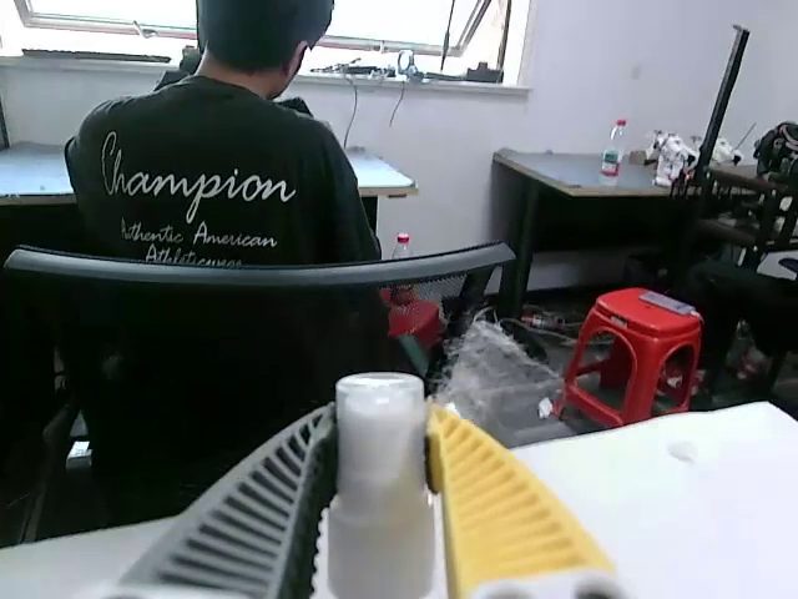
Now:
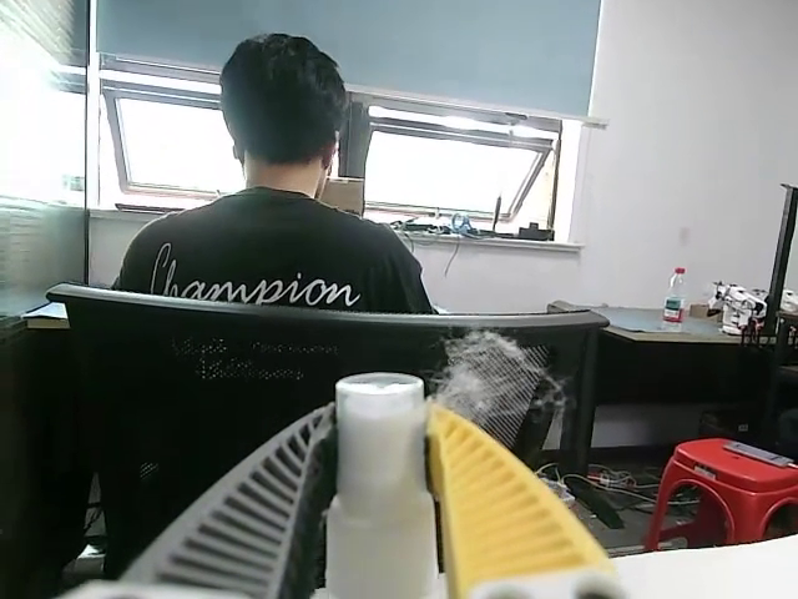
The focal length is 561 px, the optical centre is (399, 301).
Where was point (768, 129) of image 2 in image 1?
out of view
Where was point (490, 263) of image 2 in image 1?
[437, 111]
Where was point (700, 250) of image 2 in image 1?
[647, 94]
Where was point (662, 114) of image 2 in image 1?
out of view
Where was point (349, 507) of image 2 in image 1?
moved
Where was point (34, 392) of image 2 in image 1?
out of view
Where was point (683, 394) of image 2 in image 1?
[614, 239]
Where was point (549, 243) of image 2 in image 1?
[496, 87]
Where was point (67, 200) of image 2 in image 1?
out of view
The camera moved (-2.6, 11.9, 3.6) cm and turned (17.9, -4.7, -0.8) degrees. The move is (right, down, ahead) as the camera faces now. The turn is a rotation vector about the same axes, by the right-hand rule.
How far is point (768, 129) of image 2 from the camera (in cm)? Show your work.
Same point in image 1: out of view, so can't triangulate
Estimated depth ≈ 230.3 cm
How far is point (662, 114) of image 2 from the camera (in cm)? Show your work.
Same point in image 1: out of view, so can't triangulate
Estimated depth ≈ 221.1 cm
